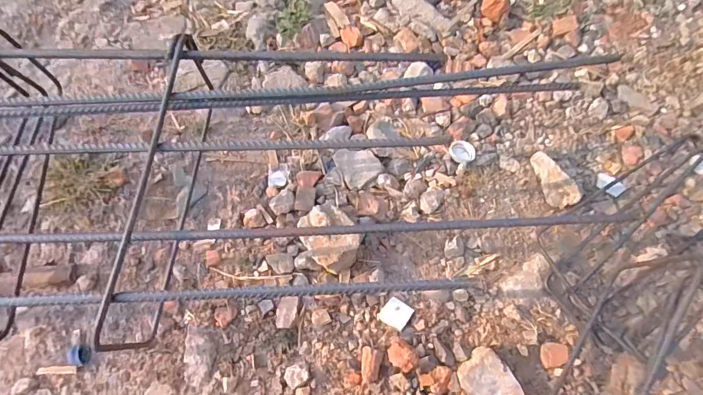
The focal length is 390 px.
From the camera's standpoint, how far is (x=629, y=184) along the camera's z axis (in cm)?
61.0

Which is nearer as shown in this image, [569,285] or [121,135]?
[569,285]

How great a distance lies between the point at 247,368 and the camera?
509 mm

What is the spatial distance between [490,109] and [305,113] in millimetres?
308

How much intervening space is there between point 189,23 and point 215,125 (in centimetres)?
22.4

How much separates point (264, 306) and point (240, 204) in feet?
0.527

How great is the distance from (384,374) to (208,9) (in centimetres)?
69.9

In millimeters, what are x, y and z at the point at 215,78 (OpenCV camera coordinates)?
(-238, -208, 684)

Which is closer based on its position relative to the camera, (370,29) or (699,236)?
(699,236)

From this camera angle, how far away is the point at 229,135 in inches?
25.48

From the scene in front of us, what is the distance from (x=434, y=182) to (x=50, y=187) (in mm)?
586

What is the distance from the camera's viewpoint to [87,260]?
1.867ft

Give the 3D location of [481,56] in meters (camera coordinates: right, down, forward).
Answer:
(0.230, -0.249, 0.691)

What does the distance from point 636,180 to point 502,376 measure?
0.379 m

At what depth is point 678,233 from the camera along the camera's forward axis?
0.576 meters

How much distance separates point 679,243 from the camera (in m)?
0.569

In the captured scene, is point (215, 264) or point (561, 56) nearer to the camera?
point (215, 264)

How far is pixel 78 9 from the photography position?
73.8cm

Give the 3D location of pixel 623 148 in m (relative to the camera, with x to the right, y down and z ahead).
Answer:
(0.434, -0.078, 0.627)

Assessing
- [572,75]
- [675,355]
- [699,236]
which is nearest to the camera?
[675,355]

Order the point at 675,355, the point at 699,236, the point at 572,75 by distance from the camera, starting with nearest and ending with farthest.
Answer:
the point at 675,355 → the point at 699,236 → the point at 572,75

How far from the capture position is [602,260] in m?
0.565

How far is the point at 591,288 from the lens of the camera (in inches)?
21.57
